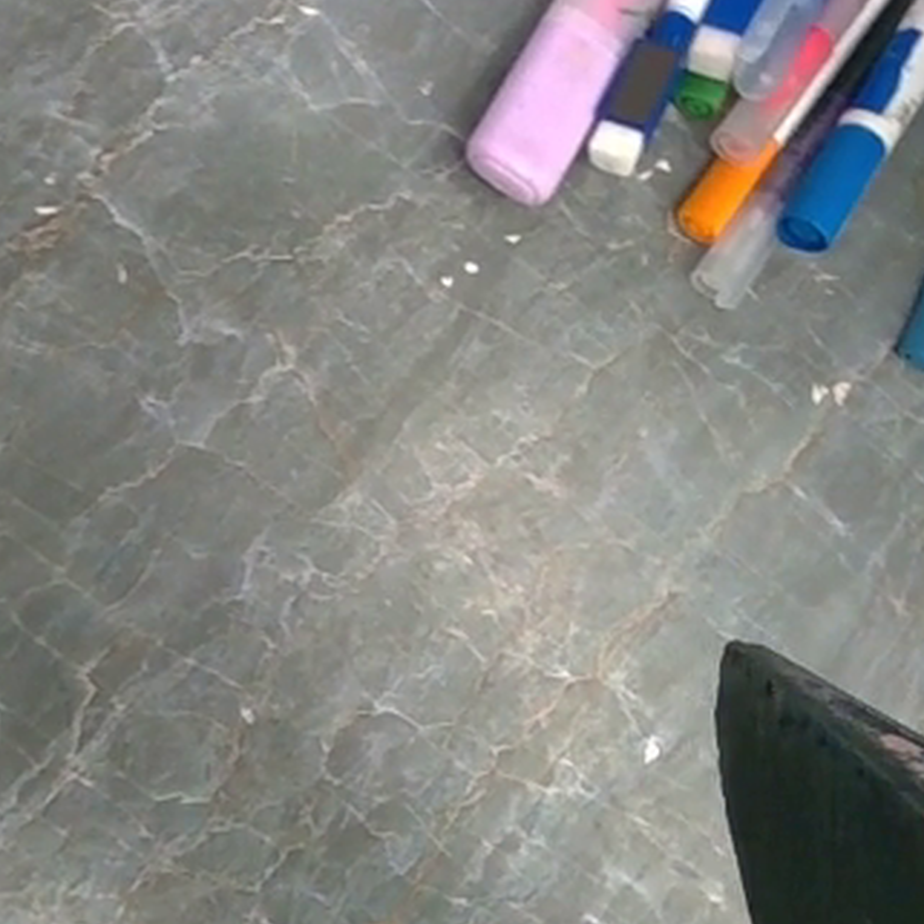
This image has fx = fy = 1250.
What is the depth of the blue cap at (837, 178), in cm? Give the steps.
Real span ≈ 3.5 cm
Edge pixels: (796, 248), (867, 129)
Apparent span = sqrt((867 - 796)^2 + (248 - 129)^2) = 139 px
Depth = focal length * real span / apparent span = 1250 * 3.5 / 139 = 31.5 cm
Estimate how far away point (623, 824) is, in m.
0.320
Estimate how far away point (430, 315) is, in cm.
30.6
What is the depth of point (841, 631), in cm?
33.8
